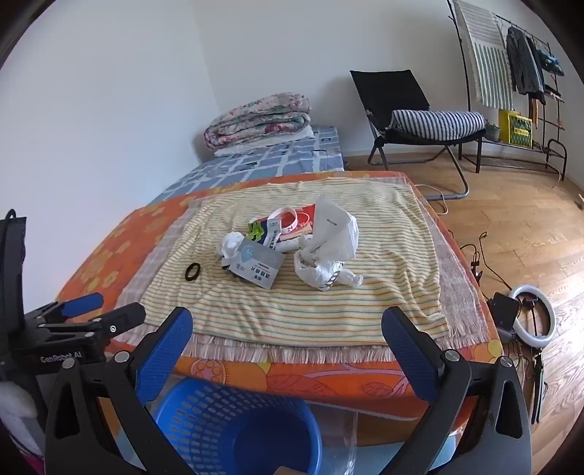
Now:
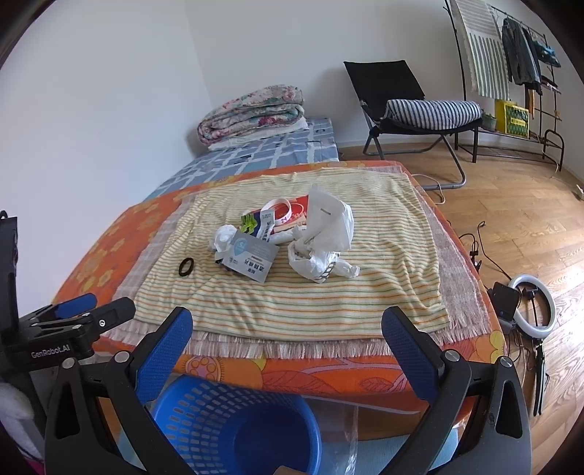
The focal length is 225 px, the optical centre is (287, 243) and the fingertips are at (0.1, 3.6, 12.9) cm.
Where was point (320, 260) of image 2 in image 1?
[325, 269]
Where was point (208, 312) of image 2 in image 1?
[214, 317]
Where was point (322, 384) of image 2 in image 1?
[324, 388]
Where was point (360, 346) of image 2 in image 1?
[361, 353]
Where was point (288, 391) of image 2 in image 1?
[291, 395]
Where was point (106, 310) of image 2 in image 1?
[116, 314]
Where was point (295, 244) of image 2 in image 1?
[301, 253]
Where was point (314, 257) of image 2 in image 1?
[319, 266]
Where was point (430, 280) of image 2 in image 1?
[430, 290]
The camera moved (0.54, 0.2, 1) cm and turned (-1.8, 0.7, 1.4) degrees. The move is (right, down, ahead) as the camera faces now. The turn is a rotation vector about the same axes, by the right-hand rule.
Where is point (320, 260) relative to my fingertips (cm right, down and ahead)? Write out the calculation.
In image 1: (325, 269)
Lens distortion: small
Corrected for the turn = (325, 269) rotated by (1.8, -0.7, -1.4) degrees = (323, 261)
Shift in x = 323 − 320 = 3 px, too small to triangulate
Depth ≈ 28.3 cm
Right of the camera ≈ 4.1 cm
Down from the camera ≈ 2.3 cm
Offset = (right, down, depth) − fingertips = (4.1, 2.3, 28.3) − (0.1, 3.6, 12.9) = (4.0, -1.3, 15.4) cm
Between the fingers? no
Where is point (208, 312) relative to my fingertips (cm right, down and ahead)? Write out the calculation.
In image 1: (214, 317)
Lens distortion: small
Corrected for the turn = (214, 317) rotated by (1.8, -0.7, -1.4) degrees = (213, 311)
Shift in x = 213 − 208 = 5 px, too small to triangulate
Depth ≈ 29.7 cm
Right of the camera ≈ -11.3 cm
Down from the camera ≈ 9.9 cm
Offset = (right, down, depth) − fingertips = (-11.3, 9.9, 29.7) − (0.1, 3.6, 12.9) = (-11.4, 6.3, 16.8) cm
Between the fingers? no
